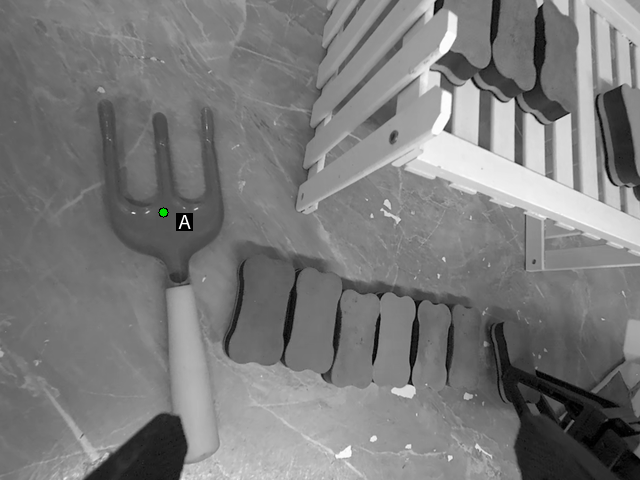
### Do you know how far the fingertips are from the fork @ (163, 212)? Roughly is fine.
20 cm.

